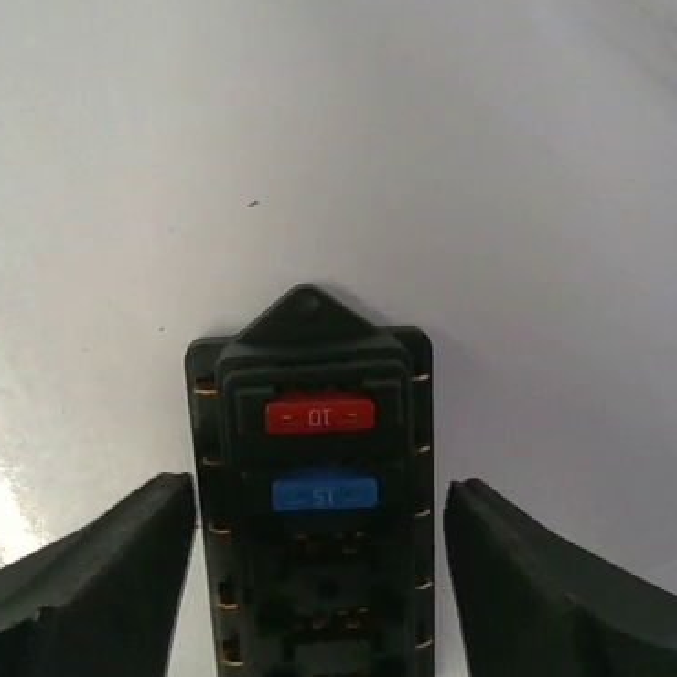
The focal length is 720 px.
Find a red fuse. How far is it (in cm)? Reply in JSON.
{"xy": [330, 412], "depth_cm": 12.8}
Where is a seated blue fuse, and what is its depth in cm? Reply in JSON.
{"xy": [330, 489], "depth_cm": 13.0}
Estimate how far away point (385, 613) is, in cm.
14.5
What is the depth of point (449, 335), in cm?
16.1
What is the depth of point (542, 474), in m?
0.17
